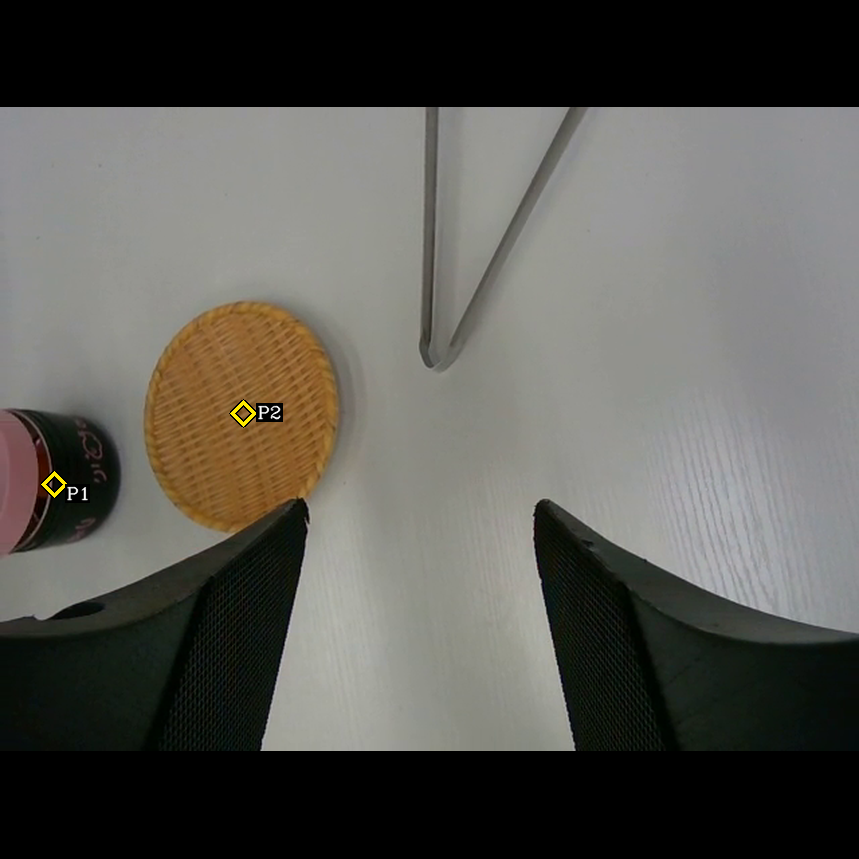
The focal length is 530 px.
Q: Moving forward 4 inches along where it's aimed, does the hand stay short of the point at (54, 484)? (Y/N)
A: Y
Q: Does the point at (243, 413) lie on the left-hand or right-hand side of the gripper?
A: Going by the photo, left.
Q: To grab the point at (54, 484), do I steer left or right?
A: Pretty sure it's left.
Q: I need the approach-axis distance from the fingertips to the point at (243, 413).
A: The point at (243, 413): 7.8 inches.
